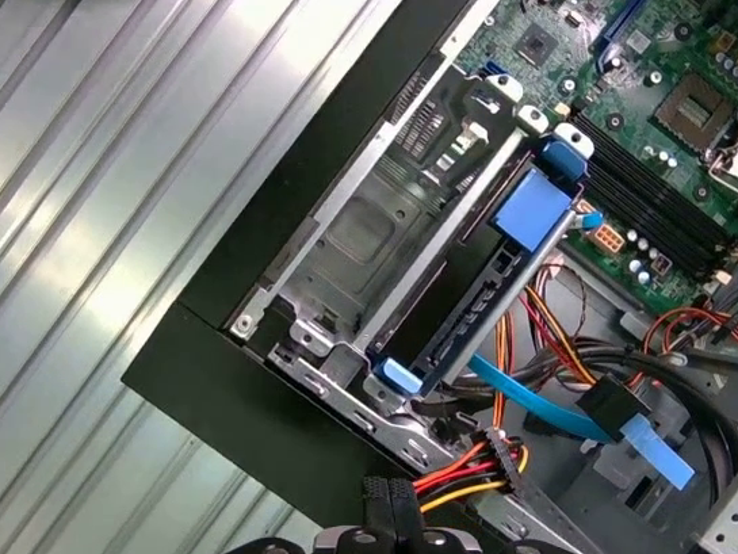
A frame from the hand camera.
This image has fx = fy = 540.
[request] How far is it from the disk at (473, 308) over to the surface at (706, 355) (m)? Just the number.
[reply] 0.197
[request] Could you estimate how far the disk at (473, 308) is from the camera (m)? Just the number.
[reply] 0.214
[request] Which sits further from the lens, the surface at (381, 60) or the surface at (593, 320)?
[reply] surface at (593, 320)
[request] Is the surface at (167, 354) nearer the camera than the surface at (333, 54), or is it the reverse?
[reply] surface at (167, 354)
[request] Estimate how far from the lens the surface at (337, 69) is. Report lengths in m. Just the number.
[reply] 0.366
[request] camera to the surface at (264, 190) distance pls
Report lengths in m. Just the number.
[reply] 0.188
